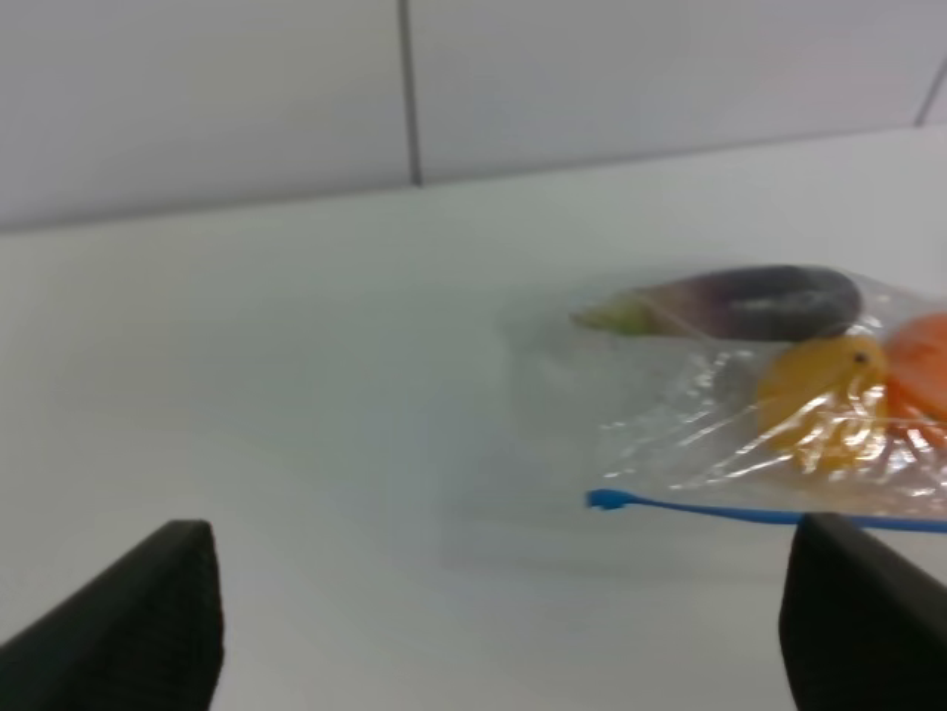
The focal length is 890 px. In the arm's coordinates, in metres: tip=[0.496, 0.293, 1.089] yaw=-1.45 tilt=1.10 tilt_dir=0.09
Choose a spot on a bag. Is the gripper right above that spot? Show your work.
Bag: pixel (740, 431)
Going straight down, the gripper lands: below the image
Error right in the image ≈ 0.150 m
Error up in the image ≈ 0.223 m
Image right, in the arm's axes = (cos(yaw), sin(yaw)) = (cos(-1.45), sin(-1.45)) = (0.121, -0.993)
Image up, in the arm's axes = (-sin(yaw), cos(yaw)) = (0.993, 0.121)
Move = error right * image right + error up * image up = 0.150 * (0.121, -0.993) + 0.223 * (0.993, 0.121) = (0.240, -0.122) m
New position = tip + move = (0.496, 0.293) + (0.240, -0.122) = (0.736, 0.171) m
Length of the move = sqrt(0.240^2 + (-0.122)^2) = 0.269 m
Lined up (within 0.02 m)? 0.269 >= 0.02, so no
